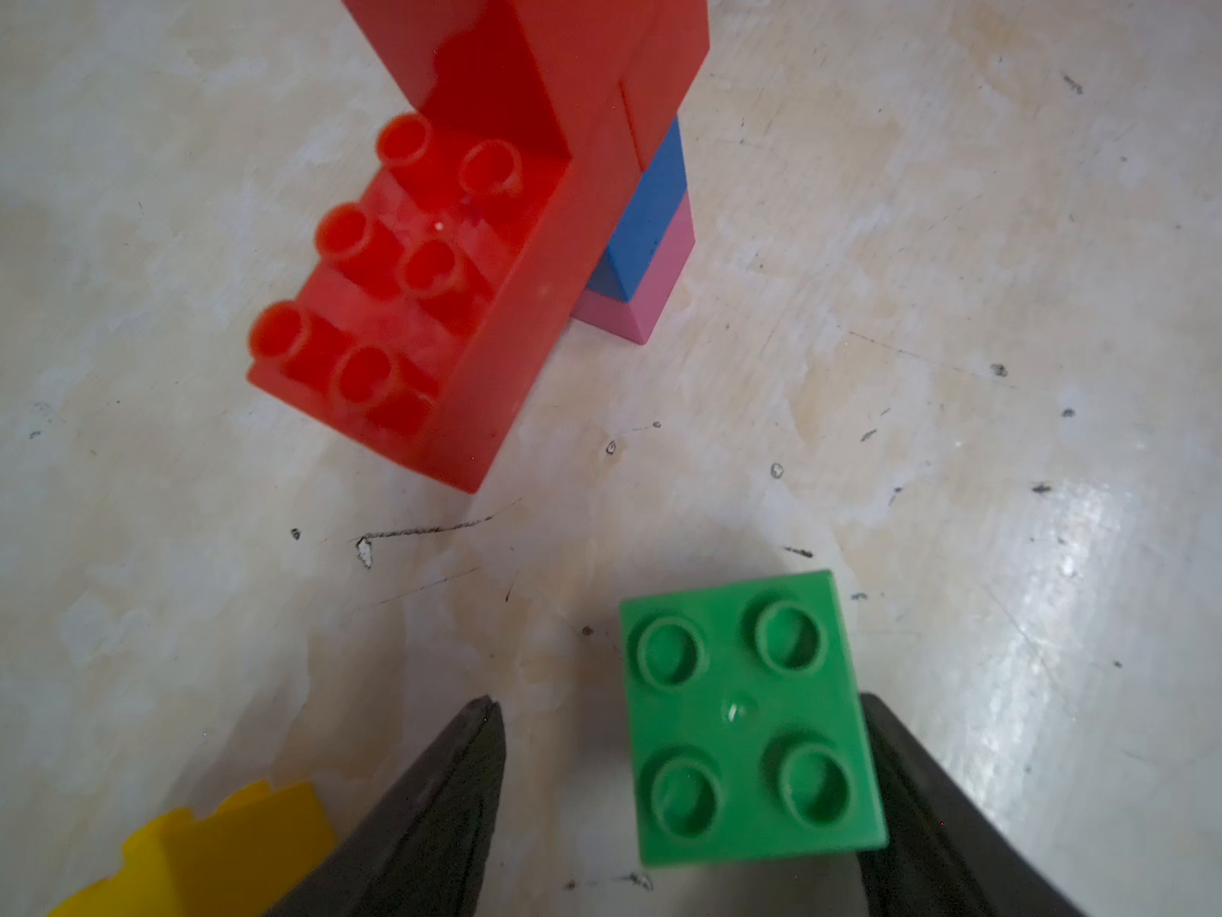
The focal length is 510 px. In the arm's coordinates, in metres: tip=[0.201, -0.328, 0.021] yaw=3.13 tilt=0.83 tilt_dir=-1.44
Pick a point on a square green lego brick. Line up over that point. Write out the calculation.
Square green lego brick: at (749, 722)
Where the gripper would land: (664, 730)
Error right in the picture ≈ 0.016 m
Error up in the picture ≈ 0.005 m
Picture right, in the arm's axes = (cos(yaw), sin(yaw)) = (cos(3.13), sin(3.13)) = (-1.000, 0.012)
Picture up, in the arm's axes = (-sin(yaw), cos(yaw)) = (-0.012, -1.000)
Move = error right * picture right + error up * picture up = 0.016 * (-1.000, 0.012) + 0.005 * (-0.012, -1.000) = (-0.016, -0.005) m
New position = tip + move = (0.201, -0.328) + (-0.016, -0.005) = (0.185, -0.333) m
Distance to move = sqrt((-0.016)^2 + (-0.005)^2) = 0.017 m
Lined up before the move (within 0.02 m)? 0.017 < 0.02, so yes
